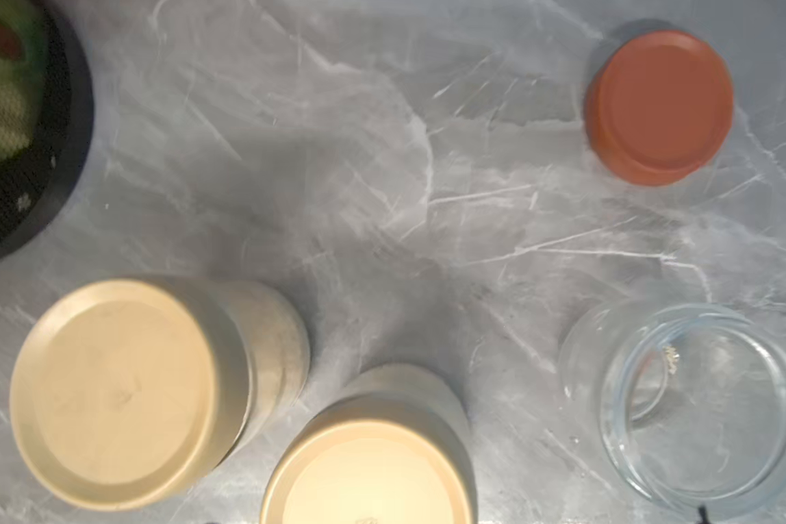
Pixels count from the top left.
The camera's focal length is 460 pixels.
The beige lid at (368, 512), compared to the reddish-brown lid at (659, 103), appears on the left side in the image.
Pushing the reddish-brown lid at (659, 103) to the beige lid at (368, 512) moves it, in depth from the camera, closer
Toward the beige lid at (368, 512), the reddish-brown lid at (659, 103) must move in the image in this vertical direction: down.
